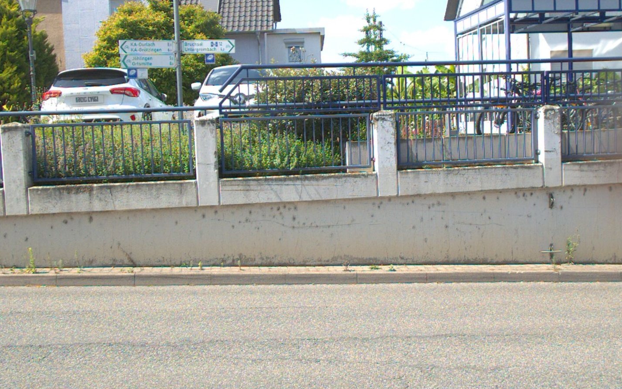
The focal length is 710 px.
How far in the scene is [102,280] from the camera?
31.1ft

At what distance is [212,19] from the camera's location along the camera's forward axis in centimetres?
2513

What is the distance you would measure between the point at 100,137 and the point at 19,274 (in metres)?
2.27

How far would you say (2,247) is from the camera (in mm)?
9775

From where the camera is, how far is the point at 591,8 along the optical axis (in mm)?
13193

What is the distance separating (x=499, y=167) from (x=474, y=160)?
377mm

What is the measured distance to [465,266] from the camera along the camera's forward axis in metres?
10.2

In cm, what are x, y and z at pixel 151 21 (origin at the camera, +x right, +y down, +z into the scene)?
(-532, -550, 2359)

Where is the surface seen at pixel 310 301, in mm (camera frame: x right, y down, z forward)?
(-7, 1216, 8483)

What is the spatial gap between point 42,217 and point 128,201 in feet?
3.80

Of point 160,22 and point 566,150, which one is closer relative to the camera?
point 566,150

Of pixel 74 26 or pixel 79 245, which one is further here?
pixel 74 26

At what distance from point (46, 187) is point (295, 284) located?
359 centimetres

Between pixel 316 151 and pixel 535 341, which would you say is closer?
pixel 535 341

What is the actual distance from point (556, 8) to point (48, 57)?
20246mm

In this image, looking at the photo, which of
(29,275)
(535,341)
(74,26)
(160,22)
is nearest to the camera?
(535,341)

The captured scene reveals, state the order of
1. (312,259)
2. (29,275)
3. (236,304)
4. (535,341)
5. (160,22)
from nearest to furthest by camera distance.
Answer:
1. (535,341)
2. (236,304)
3. (29,275)
4. (312,259)
5. (160,22)

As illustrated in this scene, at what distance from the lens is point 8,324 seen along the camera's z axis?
23.3ft

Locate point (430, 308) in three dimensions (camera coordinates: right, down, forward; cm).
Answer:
(137, 125, 808)

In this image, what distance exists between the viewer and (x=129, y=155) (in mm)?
10119

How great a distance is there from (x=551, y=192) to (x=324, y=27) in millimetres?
21698

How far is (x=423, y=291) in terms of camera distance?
9.16 metres

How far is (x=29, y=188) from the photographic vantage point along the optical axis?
9634 mm
